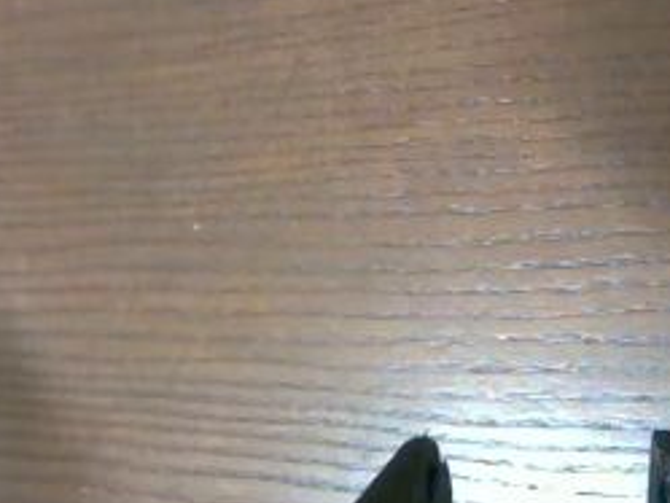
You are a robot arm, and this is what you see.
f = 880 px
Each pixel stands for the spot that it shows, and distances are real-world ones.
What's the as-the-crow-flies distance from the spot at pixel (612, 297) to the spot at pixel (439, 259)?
Approx. 3.7 cm.
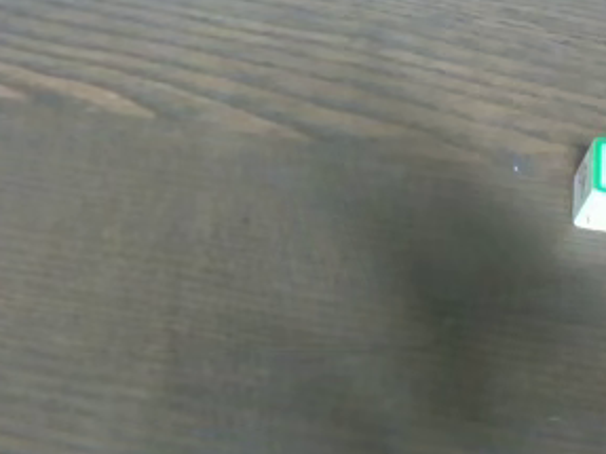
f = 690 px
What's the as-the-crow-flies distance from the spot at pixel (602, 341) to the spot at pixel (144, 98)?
Approx. 24.2 cm.
